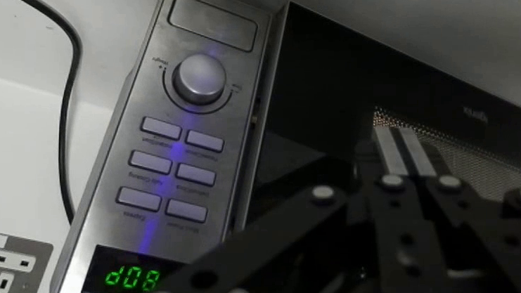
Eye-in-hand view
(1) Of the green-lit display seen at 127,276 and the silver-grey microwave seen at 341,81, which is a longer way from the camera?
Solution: the silver-grey microwave
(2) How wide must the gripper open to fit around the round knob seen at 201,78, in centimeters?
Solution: 3.2 cm
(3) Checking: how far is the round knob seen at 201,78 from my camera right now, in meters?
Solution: 0.301 m
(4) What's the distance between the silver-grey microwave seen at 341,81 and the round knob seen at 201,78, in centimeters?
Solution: 9.9 cm
